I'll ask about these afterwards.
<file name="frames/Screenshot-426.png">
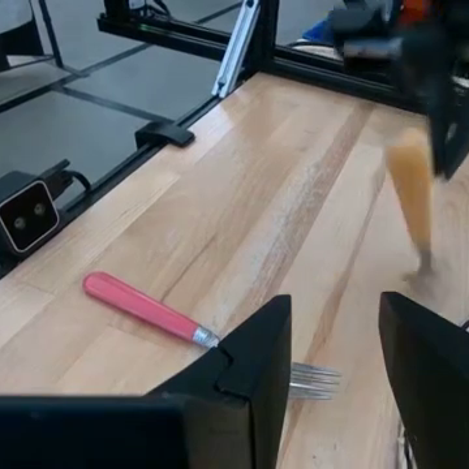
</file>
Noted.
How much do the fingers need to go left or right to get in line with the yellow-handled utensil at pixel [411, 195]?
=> 2.5 inches right.
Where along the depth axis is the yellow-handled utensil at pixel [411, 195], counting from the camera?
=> Approx. 10.5 inches.
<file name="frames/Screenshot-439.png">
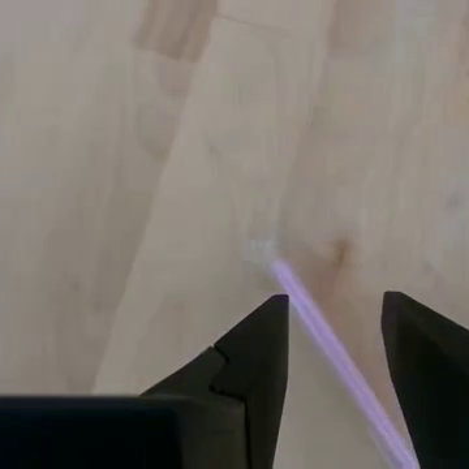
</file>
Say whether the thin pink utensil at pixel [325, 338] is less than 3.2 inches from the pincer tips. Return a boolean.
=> True
